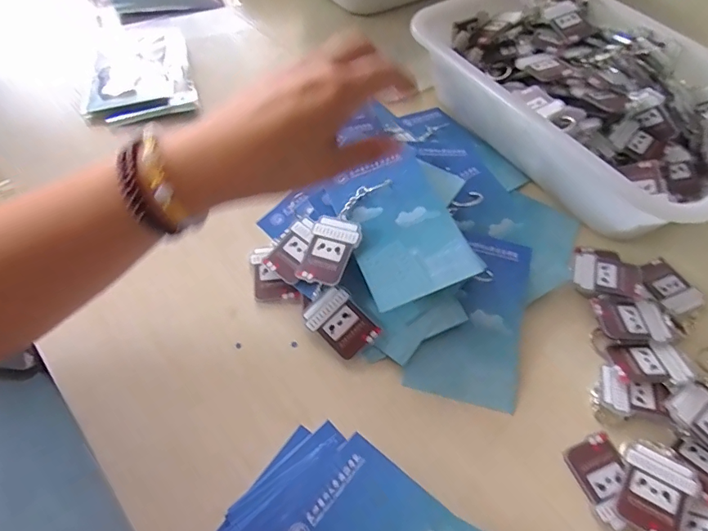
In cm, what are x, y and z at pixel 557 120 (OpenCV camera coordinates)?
(18.5, -13.2, 42.1)

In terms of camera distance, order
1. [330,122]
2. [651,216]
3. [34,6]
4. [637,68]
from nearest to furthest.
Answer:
[330,122] < [651,216] < [637,68] < [34,6]

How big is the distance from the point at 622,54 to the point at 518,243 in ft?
0.80

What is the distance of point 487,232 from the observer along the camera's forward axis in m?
0.39

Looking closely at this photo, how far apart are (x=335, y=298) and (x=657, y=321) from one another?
249 mm

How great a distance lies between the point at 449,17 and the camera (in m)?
0.50

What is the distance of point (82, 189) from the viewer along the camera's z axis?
0.22 meters

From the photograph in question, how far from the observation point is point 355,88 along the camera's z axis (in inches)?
9.45

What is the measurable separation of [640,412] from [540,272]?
0.387 ft

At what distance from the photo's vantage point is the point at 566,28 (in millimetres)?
494

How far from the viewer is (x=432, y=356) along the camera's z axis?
33.3 cm

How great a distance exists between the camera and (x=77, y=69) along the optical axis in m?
0.78

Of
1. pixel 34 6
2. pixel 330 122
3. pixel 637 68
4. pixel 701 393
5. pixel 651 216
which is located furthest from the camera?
pixel 34 6

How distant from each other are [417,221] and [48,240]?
0.781 ft

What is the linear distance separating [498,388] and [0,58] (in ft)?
2.98

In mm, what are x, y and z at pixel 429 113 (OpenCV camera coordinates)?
(81, -162, 496)

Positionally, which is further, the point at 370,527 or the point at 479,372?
the point at 479,372

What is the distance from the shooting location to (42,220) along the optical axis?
8.97 inches

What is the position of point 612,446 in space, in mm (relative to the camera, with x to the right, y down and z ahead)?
(173, 121, 309)

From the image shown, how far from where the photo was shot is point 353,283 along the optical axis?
0.35m

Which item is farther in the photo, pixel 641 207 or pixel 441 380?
pixel 641 207

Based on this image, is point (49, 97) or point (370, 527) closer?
point (370, 527)
